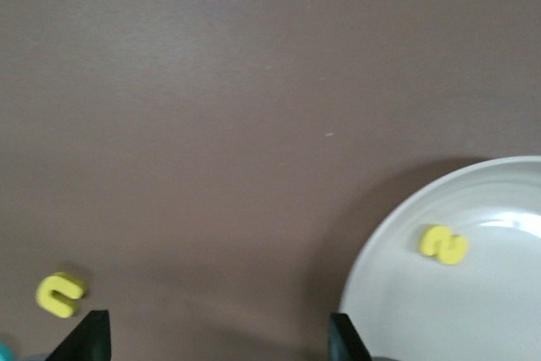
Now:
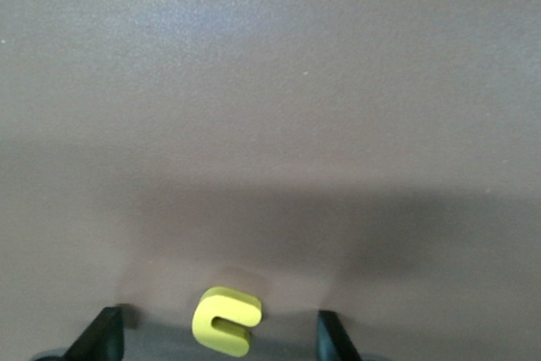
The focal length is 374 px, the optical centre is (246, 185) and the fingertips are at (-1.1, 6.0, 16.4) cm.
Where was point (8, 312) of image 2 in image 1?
out of view
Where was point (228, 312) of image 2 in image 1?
[62, 288]
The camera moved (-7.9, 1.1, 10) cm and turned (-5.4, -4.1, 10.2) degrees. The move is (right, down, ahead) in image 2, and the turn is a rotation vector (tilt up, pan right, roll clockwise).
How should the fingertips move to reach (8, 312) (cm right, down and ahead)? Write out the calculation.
Same point in image 1: out of view, so can't triangulate
Estimated depth ≈ 15.7 cm
Right of the camera ≈ -10.2 cm
Down from the camera ≈ 5.4 cm
Offset = (right, down, depth) - fingertips = (-10.2, 5.4, 15.7) - (-1.1, 6.0, 16.4) = (-9.1, -0.6, -0.7) cm
Would closing now pinch that exact spot? no
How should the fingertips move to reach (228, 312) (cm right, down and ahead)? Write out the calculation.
Same point in image 1: (62, 288)
Lens distortion: small
With the camera's turn undone = (62, 288) rotated by (5.4, 4.1, -10.2) degrees = (115, 275)
Parallax in x = 115 - 228 = -113 px
Pixels from centre = 115 - 246 = -131 px
Depth = (focal length · move right - pixels from centre · move ahead) / parallax = (374 · (-7.9) - (-131) · 10) / (-113) = (-2954.6 - (-1310)) / (-113) = -1644.6 / (-113) = 14.6 cm
Right of the camera = (x - centre x) · depth / focal length = (228 - 246) · 14.6 / 374 = -0.7 cm
Down from the camera = (y - centre y) · depth / focal length = (312 - 185) · 14.6 / 374 = 5.0 cm
Offset = (right, down, depth) - fingertips = (-0.7, 5.0, 14.6) - (-1.1, 6.0, 16.4) = (0.4, -1.0, -1.8) cm
Would closing now pinch that exact spot? maybe
